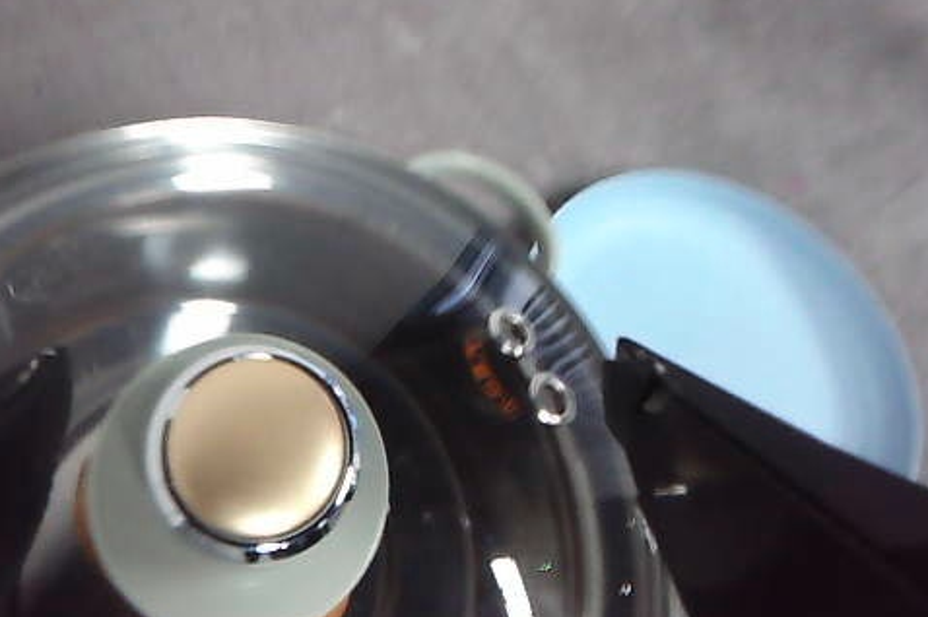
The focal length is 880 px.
Horizontally, relative to the plate at pixel (690, 264), is the lid at pixel (125, 249) left or right in the picture?
Left.

The plate at pixel (690, 264) is fixed. To meet it, should the lid at pixel (125, 249) go farther from the camera or closer to the camera? Reply with one of those two words.
Farther.

